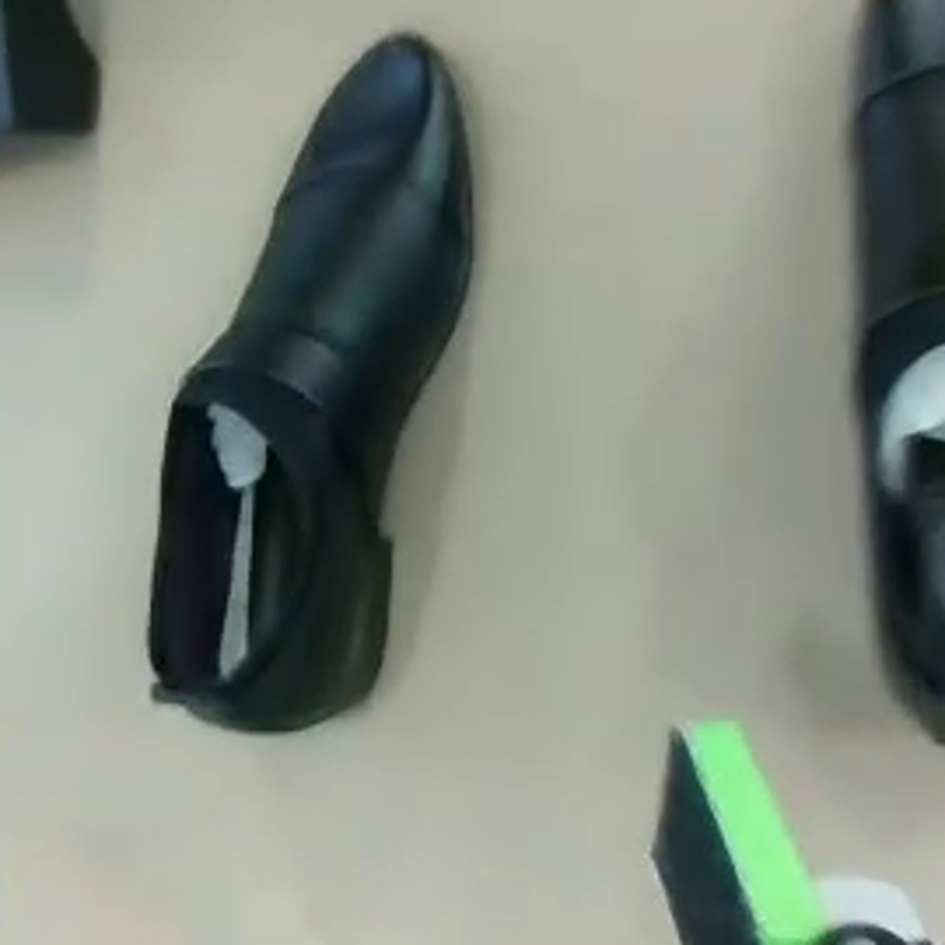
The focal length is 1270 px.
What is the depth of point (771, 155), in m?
0.437
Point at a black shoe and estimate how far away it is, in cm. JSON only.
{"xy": [271, 593], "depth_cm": 44.4}
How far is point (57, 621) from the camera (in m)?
0.566
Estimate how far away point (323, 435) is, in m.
0.418
